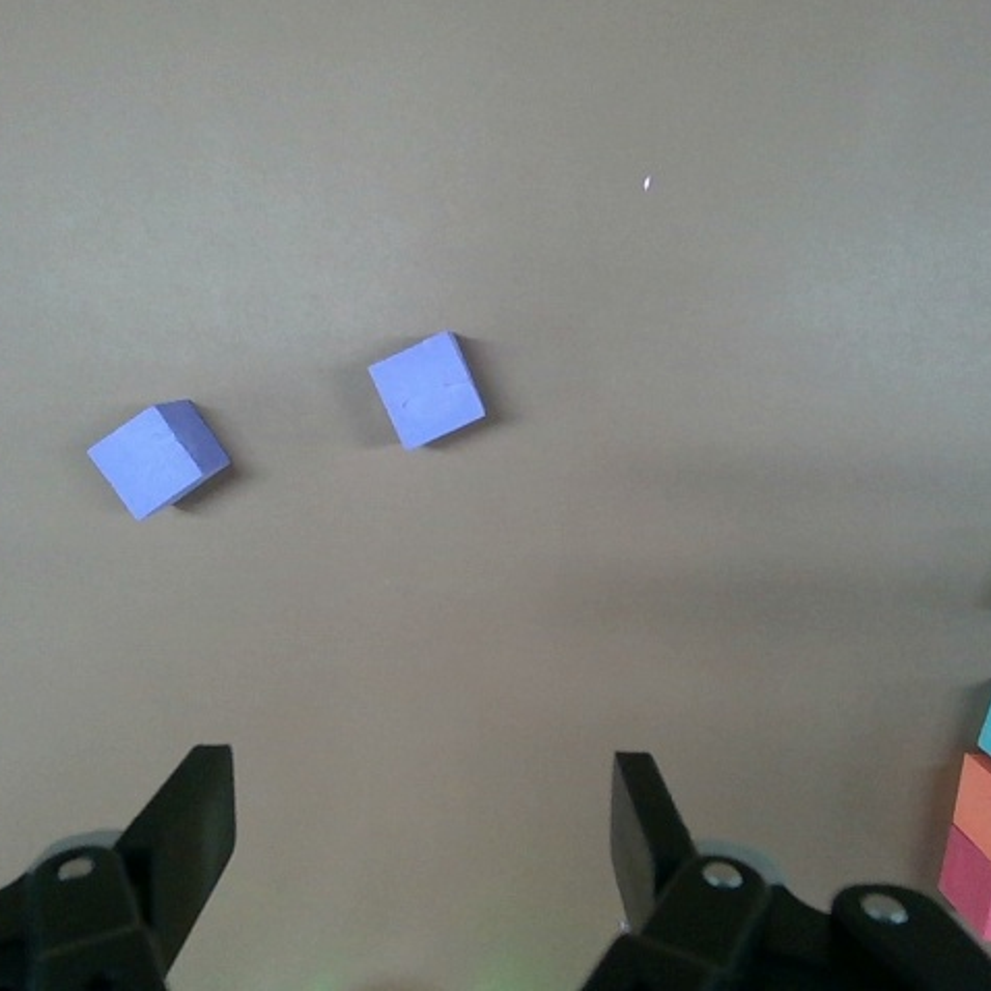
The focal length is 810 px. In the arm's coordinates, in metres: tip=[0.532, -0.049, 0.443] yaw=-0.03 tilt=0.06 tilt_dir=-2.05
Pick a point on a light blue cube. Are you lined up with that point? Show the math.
Light blue cube: at (164, 450)
Spot straight below the gripper: (475, 499)
Error right in the image ≈ -0.210 m
Error up in the image ≈ 0.046 m
Image right, in the arm's axes = (cos(yaw), sin(yaw)) = (cos(-0.03), sin(-0.03)) = (1.000, -0.030)
Image up, in the arm's axes = (-sin(yaw), cos(yaw)) = (0.030, 1.000)
Move = error right × image right + error up × image up = -0.210 × (1.000, -0.030) + 0.046 × (0.030, 1.000) = (-0.209, 0.052) m
Goal = tip + move = (0.532, -0.049) + (-0.209, 0.052) = (0.323, 0.003) m
Distance to move = √((-0.209)² + 0.052²) = 0.215 m
Lined up (within 0.02 m)? 0.215 ≥ 0.02, so no
